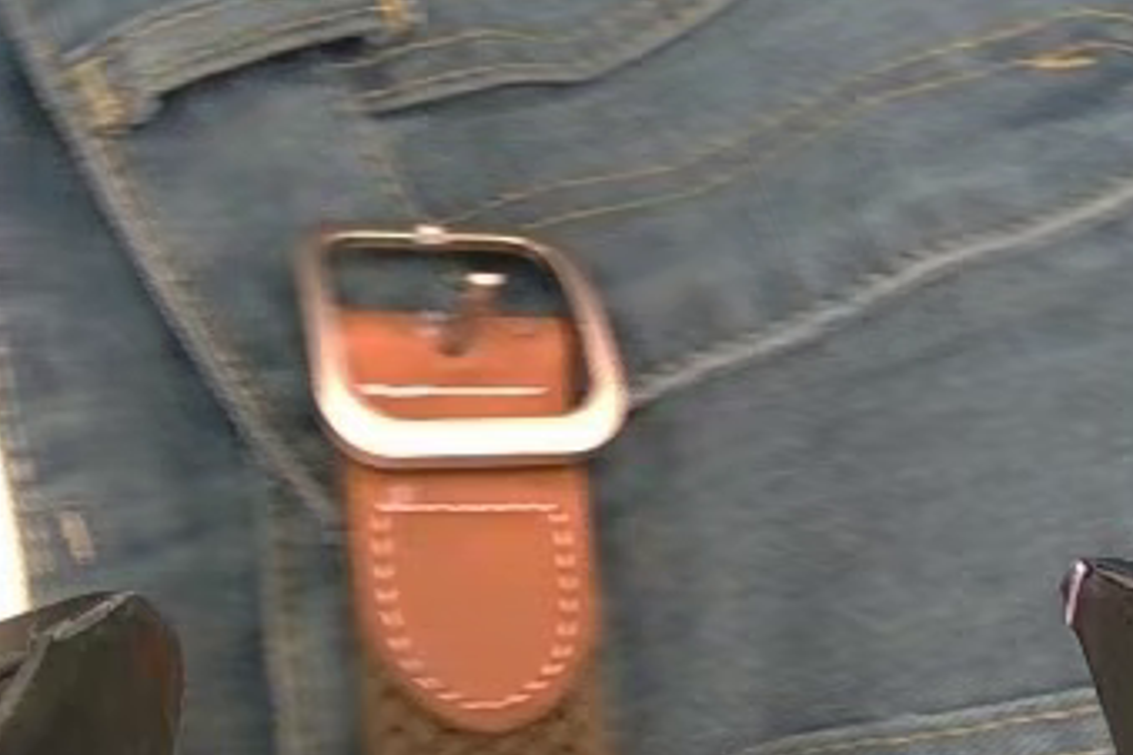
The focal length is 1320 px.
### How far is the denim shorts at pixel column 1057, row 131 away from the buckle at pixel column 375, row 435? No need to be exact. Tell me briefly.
That's roughly 11 cm.

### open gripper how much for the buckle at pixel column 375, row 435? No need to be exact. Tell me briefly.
4 cm, roughly.

